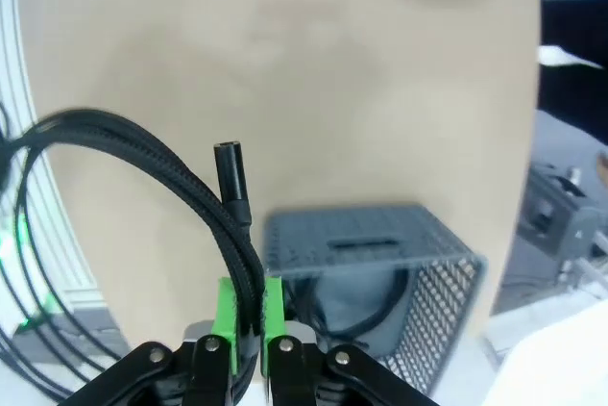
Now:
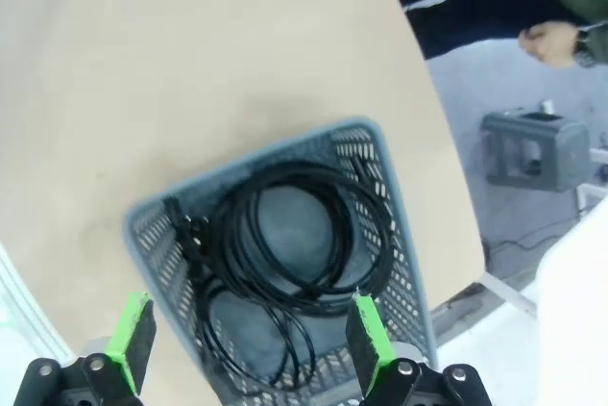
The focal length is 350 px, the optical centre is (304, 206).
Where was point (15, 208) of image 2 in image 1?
[91, 172]
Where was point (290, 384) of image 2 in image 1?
hidden
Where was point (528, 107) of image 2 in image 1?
[559, 168]
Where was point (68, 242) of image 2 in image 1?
[146, 225]
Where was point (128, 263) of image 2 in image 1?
[204, 259]
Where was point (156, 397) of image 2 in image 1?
hidden
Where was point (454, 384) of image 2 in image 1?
on the gripper
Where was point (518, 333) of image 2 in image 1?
[465, 358]
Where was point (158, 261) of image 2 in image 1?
hidden
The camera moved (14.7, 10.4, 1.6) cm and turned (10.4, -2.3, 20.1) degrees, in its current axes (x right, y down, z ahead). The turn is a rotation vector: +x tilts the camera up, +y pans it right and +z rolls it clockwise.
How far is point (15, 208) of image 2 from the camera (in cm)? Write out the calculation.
In image 1: (91, 172)
Lens distortion: too large to triangulate
Estimated depth ≈ 33.1 cm
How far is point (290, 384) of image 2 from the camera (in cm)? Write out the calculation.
In image 1: hidden, so can't triangulate
Estimated depth ≈ 41.6 cm
